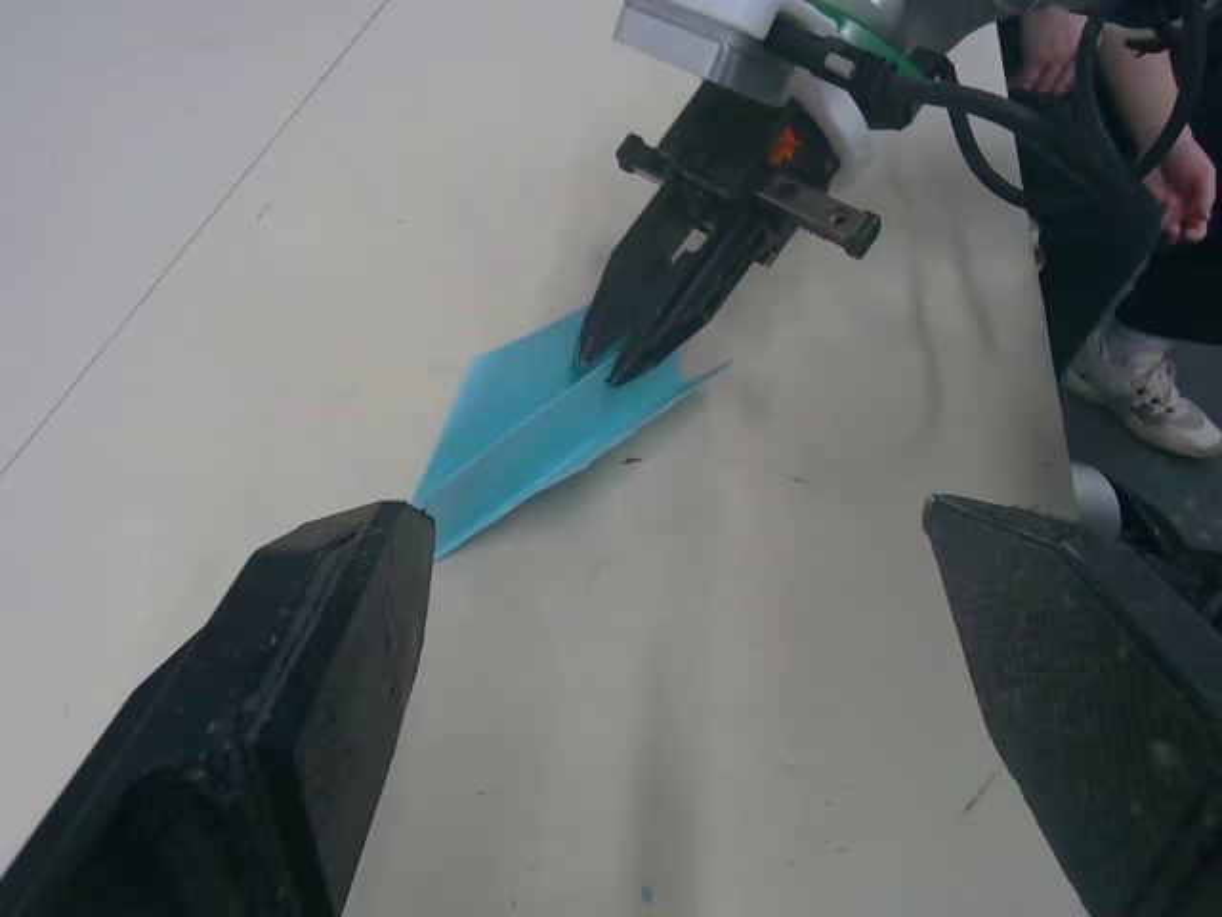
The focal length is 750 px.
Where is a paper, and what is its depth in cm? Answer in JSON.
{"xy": [531, 419], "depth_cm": 23.7}
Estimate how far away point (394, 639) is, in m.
0.083
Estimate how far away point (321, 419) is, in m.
0.268
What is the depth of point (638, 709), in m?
0.217
